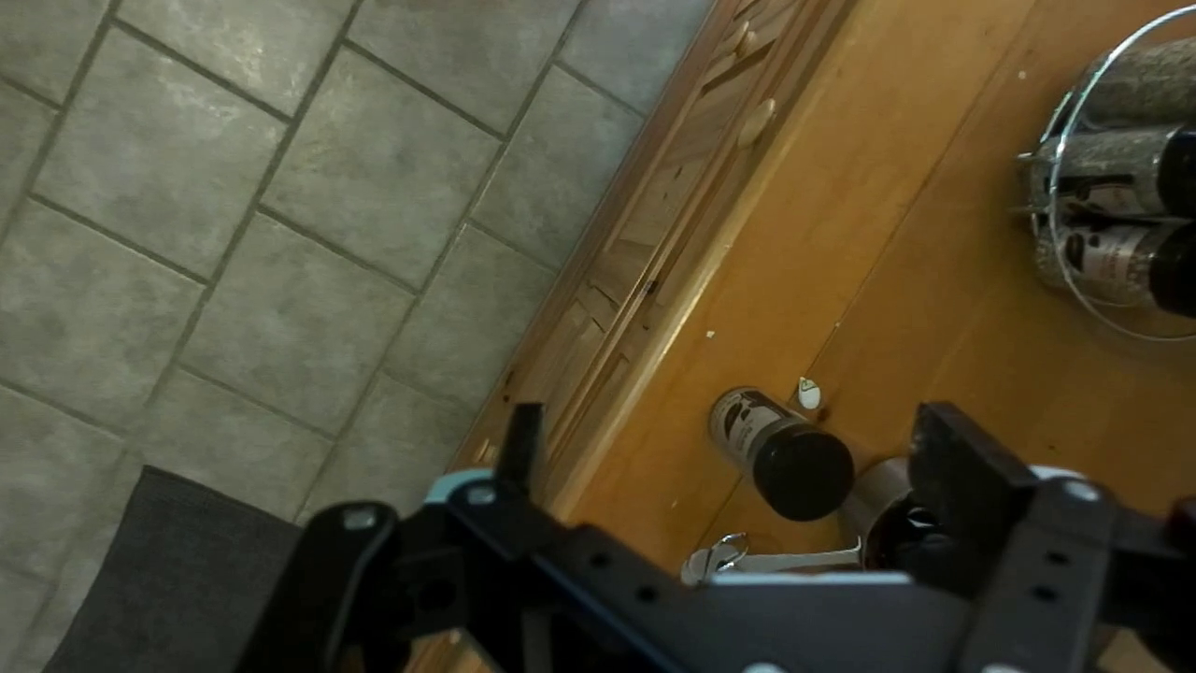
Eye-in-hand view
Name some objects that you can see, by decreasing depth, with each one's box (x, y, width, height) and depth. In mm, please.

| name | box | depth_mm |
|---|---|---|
| dark gray mat | [46, 467, 254, 206] | 1207 |
| wooden cabinet | [458, 0, 738, 567] | 378 |
| wire spice rack | [1018, 5, 178, 338] | 376 |
| spice jar | [1035, 222, 161, 96] | 332 |
| spice jar | [1081, 37, 115, 90] | 323 |
| spice jar | [1031, 125, 165, 94] | 307 |
| spice jar | [709, 388, 145, 134] | 303 |

